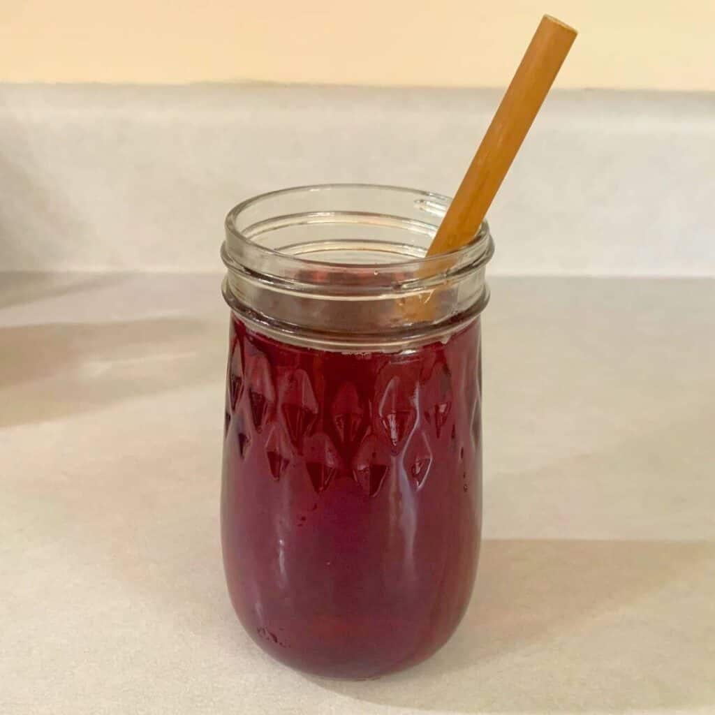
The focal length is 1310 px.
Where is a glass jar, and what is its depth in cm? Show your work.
Pixel: (350, 427)
Opposite edges: (350, 184), (353, 678)
Size in the image = sqrt((353 - 350)**2 + (678 - 184)**2) = 494 px
Physical size ~ 13.8 cm
Distance from the camera = focal length * physical size / size in the image = 1310 * 13.8 / 494 = 36.6 cm
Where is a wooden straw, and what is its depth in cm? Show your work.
Pixel: (504, 135)
Opposite edges: (438, 253), (562, 24)
Size in the image = sqrt((562 - 438)**2 + (253 - 24)**2) = 260 px
Physical size ~ 6.9 cm
Distance from the camera = focal length * physical size / size in the image = 1310 * 6.9 / 260 = 34.8 cm
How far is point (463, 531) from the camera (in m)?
0.383
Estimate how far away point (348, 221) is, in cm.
41.5
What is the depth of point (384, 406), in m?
0.354
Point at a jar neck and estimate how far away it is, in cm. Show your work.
Pixel: (350, 268)
Opposite edges: (221, 255), (485, 283)
Size in the image = sqrt((485 - 221)**2 + (283 - 255)**2) = 265 px
Physical size ~ 7.3 cm
Distance from the camera = focal length * physical size / size in the image = 1310 * 7.3 / 265 = 36.1 cm
